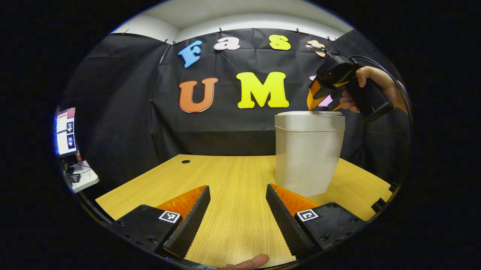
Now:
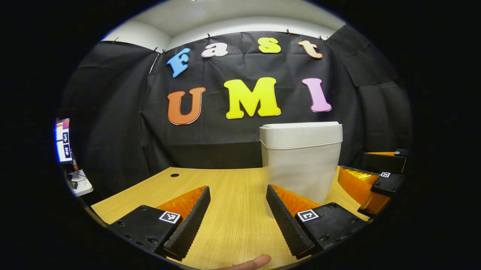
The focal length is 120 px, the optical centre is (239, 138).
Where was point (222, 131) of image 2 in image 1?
[233, 120]
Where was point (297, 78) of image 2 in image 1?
[305, 74]
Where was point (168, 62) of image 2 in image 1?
[179, 53]
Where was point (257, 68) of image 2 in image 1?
[268, 63]
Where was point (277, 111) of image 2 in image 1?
[286, 103]
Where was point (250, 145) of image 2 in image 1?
[260, 133]
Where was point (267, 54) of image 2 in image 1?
[278, 50]
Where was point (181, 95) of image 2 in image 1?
[193, 85]
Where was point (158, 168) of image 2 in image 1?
[167, 155]
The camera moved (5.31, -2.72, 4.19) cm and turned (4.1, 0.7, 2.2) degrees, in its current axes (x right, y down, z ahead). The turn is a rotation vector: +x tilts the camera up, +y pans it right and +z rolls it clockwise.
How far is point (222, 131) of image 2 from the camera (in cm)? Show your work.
In image 1: (233, 120)
Lens distortion: small
With the camera's turn undone = (233, 120) rotated by (-4.1, -0.7, -2.2) degrees = (231, 129)
Parallax in x = 231 − 222 = 9 px, too small to triangulate
Estimated depth ≈ 70.4 cm
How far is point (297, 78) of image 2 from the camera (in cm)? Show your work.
In image 1: (305, 74)
Lens distortion: too large to triangulate
Estimated depth ≈ 70.5 cm
